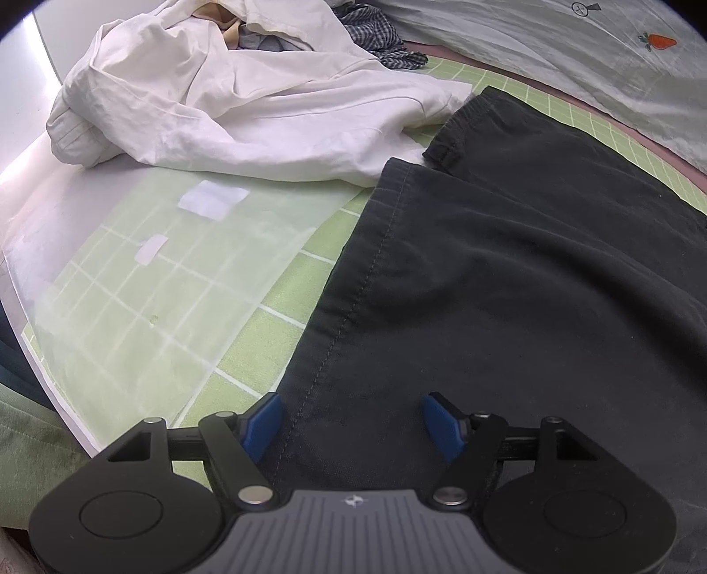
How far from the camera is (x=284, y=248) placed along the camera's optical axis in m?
0.216

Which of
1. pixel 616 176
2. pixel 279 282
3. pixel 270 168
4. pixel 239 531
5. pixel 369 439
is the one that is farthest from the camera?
pixel 616 176

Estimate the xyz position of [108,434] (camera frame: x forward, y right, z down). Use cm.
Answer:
(15.7, -15.3, 7.0)

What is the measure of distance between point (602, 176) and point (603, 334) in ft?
0.716

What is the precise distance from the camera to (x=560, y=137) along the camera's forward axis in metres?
0.282

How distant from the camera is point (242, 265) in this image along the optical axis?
0.211 metres

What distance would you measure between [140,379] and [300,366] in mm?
107

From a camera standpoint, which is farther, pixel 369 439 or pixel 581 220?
pixel 581 220

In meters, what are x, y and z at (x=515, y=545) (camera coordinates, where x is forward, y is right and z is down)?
(0.043, 0.029, 0.039)

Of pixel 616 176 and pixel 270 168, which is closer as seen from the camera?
pixel 270 168

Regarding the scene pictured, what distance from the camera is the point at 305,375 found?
6.65 inches

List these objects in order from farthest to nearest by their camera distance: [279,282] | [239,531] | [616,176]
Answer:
[616,176], [279,282], [239,531]

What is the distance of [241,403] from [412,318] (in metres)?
0.105

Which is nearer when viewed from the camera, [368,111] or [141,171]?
[368,111]

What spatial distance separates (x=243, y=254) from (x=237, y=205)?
0.177ft

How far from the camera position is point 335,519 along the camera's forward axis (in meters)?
0.054

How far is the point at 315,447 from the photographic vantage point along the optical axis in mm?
153

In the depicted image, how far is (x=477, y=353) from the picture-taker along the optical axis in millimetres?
172

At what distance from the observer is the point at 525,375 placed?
0.165 m

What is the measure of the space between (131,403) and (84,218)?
245 millimetres

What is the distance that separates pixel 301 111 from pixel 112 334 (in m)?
0.269

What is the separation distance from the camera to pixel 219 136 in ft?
0.833

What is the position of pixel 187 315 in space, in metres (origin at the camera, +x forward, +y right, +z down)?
(0.195, -0.107, -0.005)
